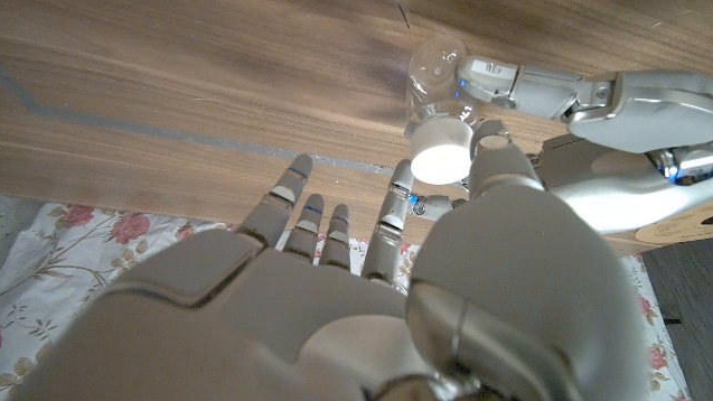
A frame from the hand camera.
the surface at (190,54) distance to camera (meters): 0.24
the surface at (194,218) depth value (meters): 0.53
depth order the surface at (277,89) vs the surface at (214,183) - farther: surface at (214,183)
the surface at (319,140) distance from lens (meters): 0.33
